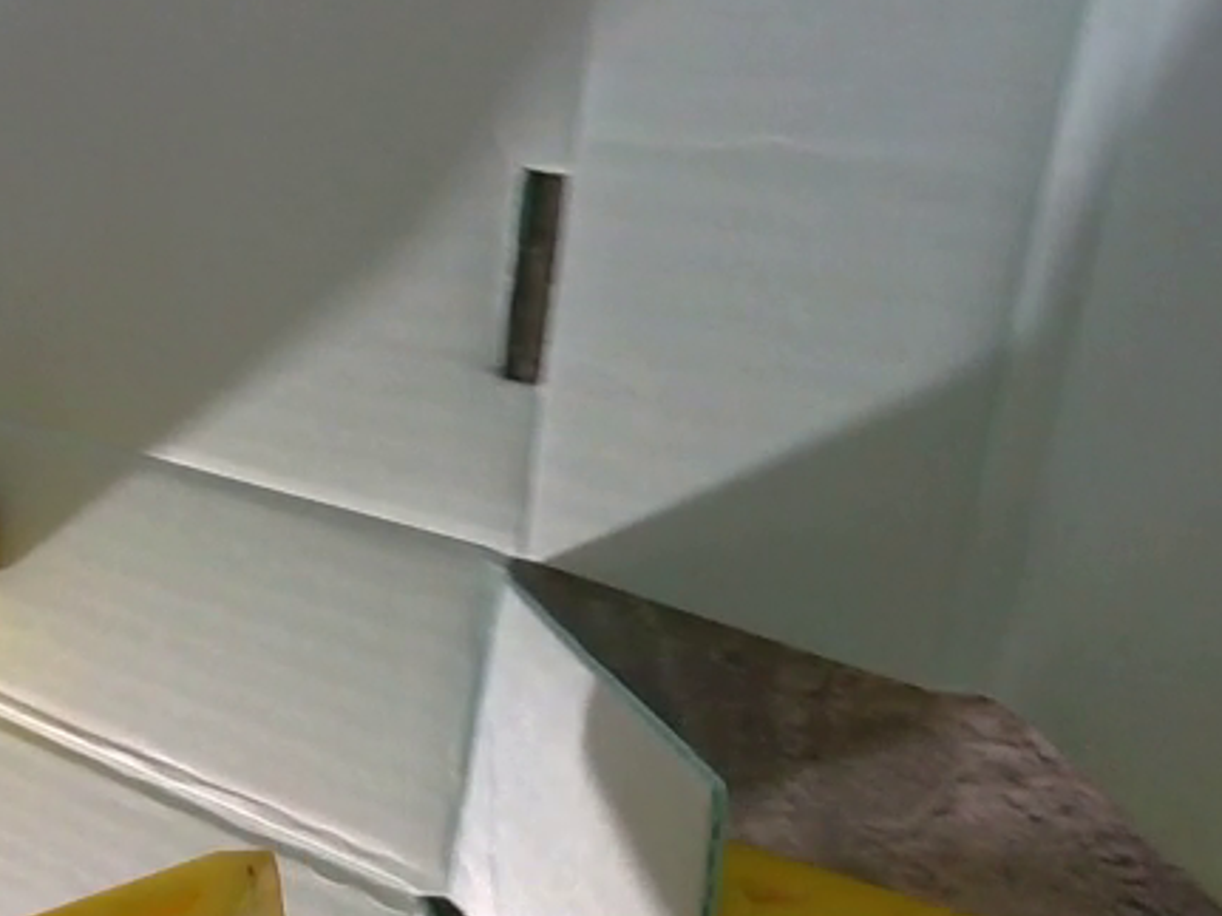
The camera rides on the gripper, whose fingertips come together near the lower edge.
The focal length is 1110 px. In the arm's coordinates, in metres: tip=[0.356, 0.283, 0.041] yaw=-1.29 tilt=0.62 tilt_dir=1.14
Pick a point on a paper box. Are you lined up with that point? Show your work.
Paper box: pixel (106, 148)
Where the gripper would land if it went straight down: (529, 844)
Offset right in the image ≈ -0.057 m
Offset up in the image ≈ 0.073 m
Image right, in the arm's axes = (cos(yaw), sin(yaw)) = (cos(-1.29), sin(-1.29)) = (0.277, -0.961)
Image up, in the arm's axes = (-sin(yaw), cos(yaw)) = (0.961, 0.277)
Move = offset right × image right + offset up × image up = -0.057 × (0.277, -0.961) + 0.073 × (0.961, 0.277) = (0.054, 0.075) m
New position = tip + move = (0.356, 0.283) + (0.054, 0.075) = (0.410, 0.358) m
Distance to move = √(0.054² + 0.075²) = 0.092 m
Lined up (within 0.02 m)? 0.092 ≥ 0.02, so no
